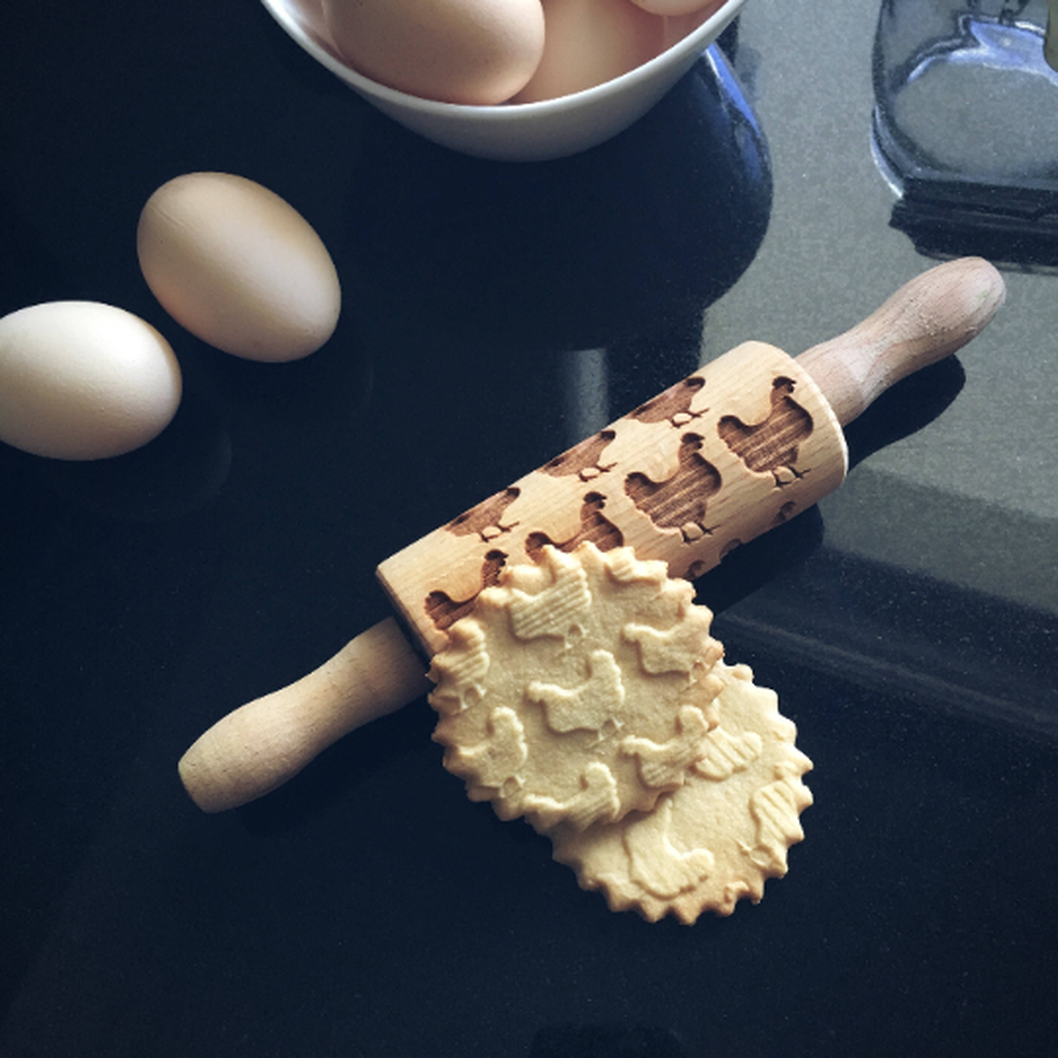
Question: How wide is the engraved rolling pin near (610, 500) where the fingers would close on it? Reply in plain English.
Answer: It's about 4.2cm across.

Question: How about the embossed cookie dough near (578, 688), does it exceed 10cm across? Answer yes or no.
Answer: no

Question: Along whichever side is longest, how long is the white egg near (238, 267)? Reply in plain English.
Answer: 5.6cm end to end.

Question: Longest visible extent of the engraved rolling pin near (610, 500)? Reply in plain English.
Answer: Around 23.0cm, longest side.

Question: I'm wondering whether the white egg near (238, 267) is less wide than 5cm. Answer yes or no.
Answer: yes

